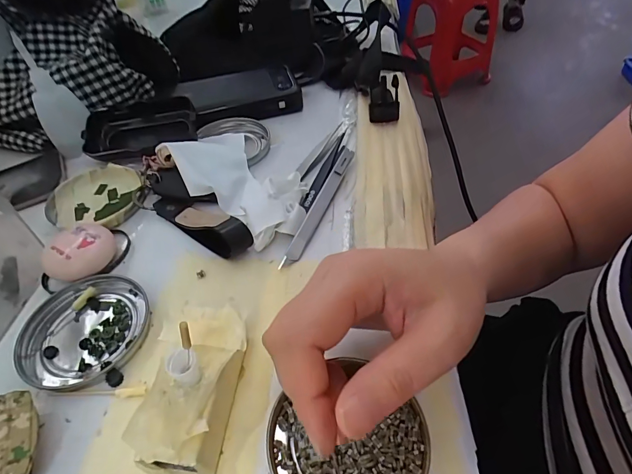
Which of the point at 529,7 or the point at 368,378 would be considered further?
the point at 529,7

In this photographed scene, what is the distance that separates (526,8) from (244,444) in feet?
9.367

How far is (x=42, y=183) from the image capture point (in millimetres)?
345

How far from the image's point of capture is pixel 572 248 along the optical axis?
31.8 cm

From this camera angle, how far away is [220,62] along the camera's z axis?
54.0cm

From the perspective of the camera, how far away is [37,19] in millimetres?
383

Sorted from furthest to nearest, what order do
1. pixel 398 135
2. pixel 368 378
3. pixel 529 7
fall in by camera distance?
pixel 529 7 > pixel 398 135 > pixel 368 378

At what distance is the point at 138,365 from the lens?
0.229 m

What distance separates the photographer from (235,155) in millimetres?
348

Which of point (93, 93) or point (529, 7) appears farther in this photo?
point (529, 7)

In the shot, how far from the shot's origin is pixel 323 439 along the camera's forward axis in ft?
0.459

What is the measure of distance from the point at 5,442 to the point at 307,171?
26.7cm

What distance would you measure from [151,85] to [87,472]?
0.373 meters

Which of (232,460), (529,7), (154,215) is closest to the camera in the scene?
(232,460)

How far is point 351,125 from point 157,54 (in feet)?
0.795

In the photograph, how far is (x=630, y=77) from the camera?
1862 mm

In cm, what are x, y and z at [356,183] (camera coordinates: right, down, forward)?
(3.5, -4.6, 32.6)

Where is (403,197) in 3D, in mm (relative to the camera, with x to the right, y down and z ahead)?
(72, -33, 310)

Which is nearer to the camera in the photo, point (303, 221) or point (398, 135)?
point (303, 221)

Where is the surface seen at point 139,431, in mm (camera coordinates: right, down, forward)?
(-78, 86, 166)

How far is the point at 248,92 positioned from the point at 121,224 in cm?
19.1

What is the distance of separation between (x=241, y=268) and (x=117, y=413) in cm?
11.5

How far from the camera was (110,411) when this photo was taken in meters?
0.212
